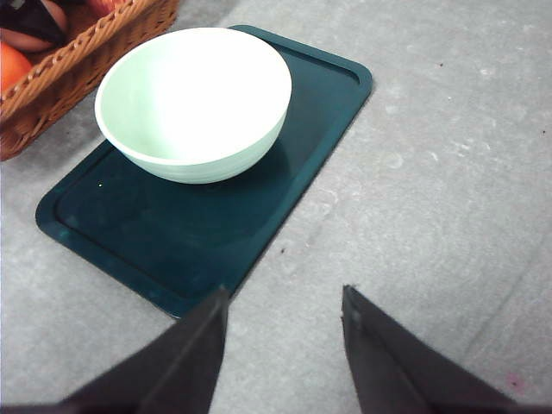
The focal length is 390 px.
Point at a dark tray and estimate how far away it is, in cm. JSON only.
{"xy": [285, 181], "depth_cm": 29.7}
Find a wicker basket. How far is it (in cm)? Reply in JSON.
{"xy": [78, 60], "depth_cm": 30.0}
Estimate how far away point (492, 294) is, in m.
0.25
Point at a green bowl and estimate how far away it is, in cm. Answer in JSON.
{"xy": [194, 103], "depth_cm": 31.8}
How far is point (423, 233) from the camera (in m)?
0.28
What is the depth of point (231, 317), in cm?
24.8
